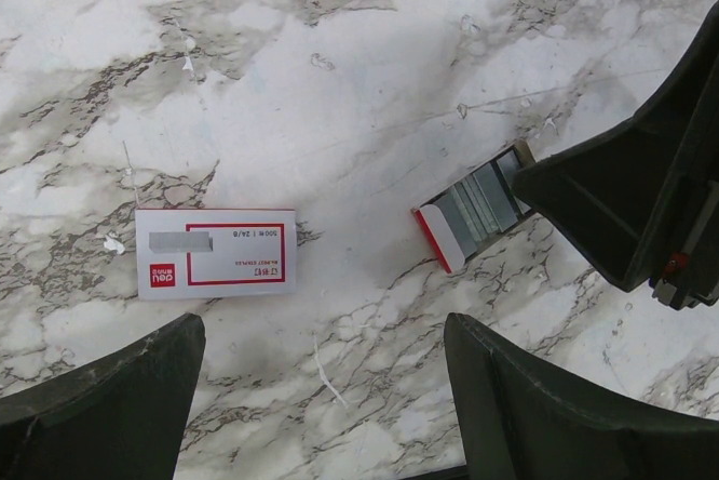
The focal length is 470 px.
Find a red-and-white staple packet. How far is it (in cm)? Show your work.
Location: (215, 252)
Opposite edges: (136, 254), (296, 254)
Apparent size = 296 − 136 = 160 px
Real size ≈ 6.8 cm
Depth = focal length × real size / apparent size = 470 × 6.8 / 160 = 20.0 cm
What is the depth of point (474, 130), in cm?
25.3
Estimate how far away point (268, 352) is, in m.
0.226
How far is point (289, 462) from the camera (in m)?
0.233
